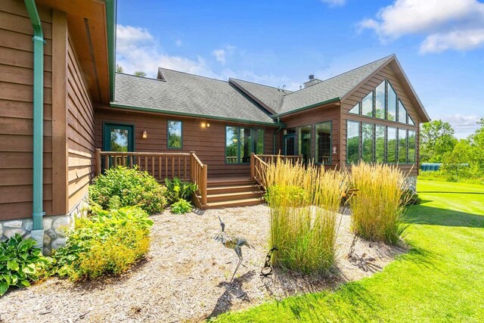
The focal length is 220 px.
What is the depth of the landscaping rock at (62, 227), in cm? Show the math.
Edges: (62, 216), (62, 236)
Physical size ≈ 25.9 cm
Size in the image = 236 − 216 = 20 px
Distance from the camera = focal length × physical size / size in the image = 220 × 25.9 / 20 = 284.9 cm
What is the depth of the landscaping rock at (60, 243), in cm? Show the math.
Edges: (51, 246), (67, 238)
Physical size ≈ 22.8 cm
Size in the image = √((67 − 51)² + (246 − 238)²) = 18 px
Distance from the camera = focal length × physical size / size in the image = 220 × 22.8 / 18 = 278.7 cm
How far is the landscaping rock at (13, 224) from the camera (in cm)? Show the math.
Edges: (3, 224), (22, 224)
Physical size ≈ 22.2 cm
Size in the image = 22 − 3 = 19 px
Distance from the camera = focal length × physical size / size in the image = 220 × 22.2 / 19 = 257.1 cm
